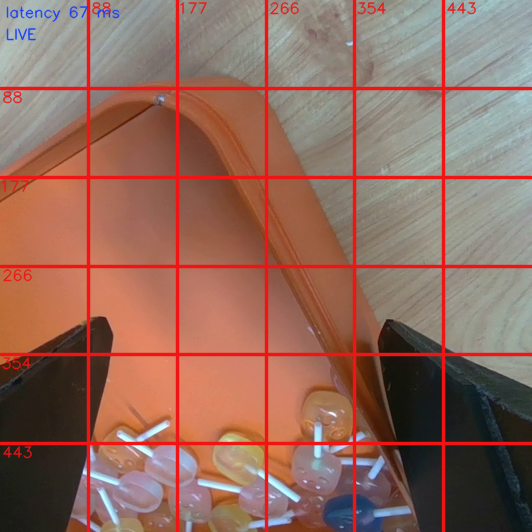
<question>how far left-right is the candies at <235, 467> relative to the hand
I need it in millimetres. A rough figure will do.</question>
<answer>left: 5 millimetres</answer>
